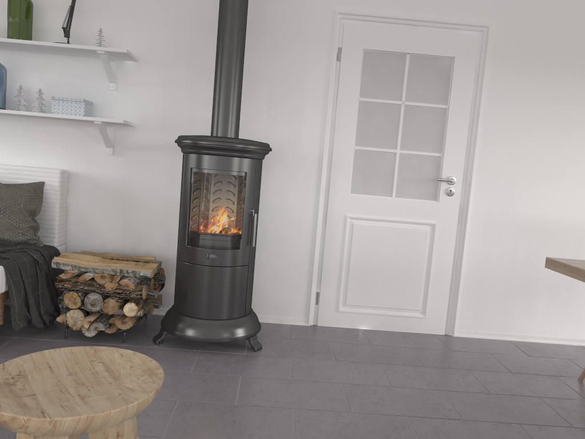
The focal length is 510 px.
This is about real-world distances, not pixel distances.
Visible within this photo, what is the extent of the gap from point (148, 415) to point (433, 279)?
2.10 m

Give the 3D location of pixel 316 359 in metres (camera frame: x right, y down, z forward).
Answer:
(0.14, 0.78, 2.83)

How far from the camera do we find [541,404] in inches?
97.7

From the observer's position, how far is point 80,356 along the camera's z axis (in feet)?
4.70

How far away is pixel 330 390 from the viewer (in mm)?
2440

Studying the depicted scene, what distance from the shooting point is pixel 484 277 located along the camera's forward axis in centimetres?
344

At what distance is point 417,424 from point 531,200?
1908 mm

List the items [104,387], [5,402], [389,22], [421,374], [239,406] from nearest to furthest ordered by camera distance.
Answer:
[5,402], [104,387], [239,406], [421,374], [389,22]

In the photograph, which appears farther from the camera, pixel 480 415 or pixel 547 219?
pixel 547 219

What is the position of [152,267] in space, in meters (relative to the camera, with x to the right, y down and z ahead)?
(-0.79, 0.27, 2.85)

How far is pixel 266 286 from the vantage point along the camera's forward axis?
11.2 ft

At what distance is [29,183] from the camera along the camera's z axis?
311 centimetres

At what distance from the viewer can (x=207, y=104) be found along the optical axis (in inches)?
129

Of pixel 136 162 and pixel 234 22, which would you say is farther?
pixel 136 162

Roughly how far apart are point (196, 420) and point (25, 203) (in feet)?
5.78

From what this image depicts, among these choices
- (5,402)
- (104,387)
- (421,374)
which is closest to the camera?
(5,402)

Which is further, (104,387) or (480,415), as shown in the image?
(480,415)

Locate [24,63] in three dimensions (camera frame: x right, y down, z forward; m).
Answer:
(-1.71, -0.99, 3.23)

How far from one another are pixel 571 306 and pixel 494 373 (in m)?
1.04

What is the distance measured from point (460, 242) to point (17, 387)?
9.34 ft

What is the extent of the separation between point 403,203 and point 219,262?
52.4 inches

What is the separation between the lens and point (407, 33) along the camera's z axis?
3271 mm

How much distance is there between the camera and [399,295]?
344 centimetres
